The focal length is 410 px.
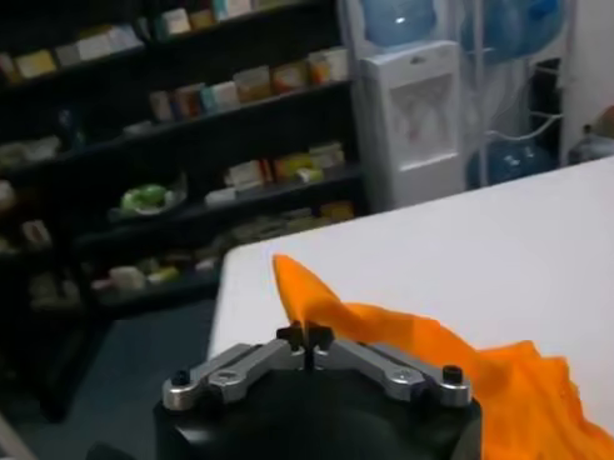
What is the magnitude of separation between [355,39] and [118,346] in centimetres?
171.1

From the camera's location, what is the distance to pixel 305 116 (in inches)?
75.08

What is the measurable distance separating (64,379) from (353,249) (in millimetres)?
1606

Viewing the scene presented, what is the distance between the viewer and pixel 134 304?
2079 mm

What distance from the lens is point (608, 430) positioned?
304 mm

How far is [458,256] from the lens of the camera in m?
0.525

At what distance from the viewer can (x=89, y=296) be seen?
6.034 ft

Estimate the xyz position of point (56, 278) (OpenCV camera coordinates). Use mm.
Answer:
(-1282, 246, 2019)

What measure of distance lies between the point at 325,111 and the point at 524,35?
0.814 meters

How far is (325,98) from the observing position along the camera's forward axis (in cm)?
187.4

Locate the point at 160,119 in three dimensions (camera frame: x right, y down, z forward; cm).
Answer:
(-66.0, -49.7, 181.4)

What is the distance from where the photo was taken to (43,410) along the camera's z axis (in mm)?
1471

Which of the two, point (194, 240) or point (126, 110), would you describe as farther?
point (194, 240)

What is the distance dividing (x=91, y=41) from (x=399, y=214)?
1477 millimetres

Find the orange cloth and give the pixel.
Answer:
[512, 391]

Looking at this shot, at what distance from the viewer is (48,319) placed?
198.7 cm

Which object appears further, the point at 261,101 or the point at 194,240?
the point at 194,240

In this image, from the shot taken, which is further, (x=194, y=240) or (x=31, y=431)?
(x=194, y=240)
